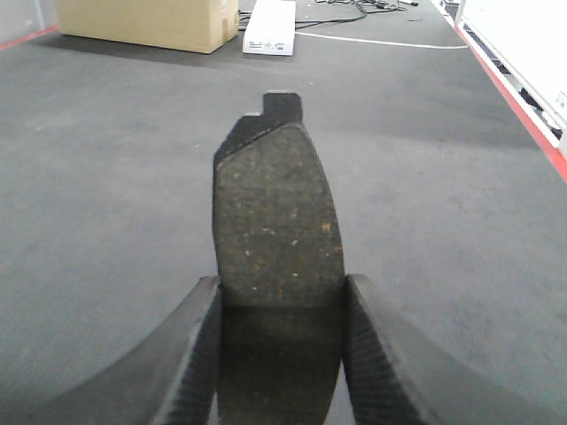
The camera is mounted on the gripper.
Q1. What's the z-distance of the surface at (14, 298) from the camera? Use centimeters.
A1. 44.0 cm, roughly.

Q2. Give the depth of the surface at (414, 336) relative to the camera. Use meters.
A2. I'd estimate 0.093 m.

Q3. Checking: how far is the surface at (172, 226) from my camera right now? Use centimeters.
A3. I'd estimate 54.8 cm.

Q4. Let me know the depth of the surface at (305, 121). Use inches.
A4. Approximately 32.4 in.

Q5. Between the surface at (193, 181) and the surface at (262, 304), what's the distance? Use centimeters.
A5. It comes to 52.6 cm.

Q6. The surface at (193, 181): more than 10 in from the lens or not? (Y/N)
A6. Y

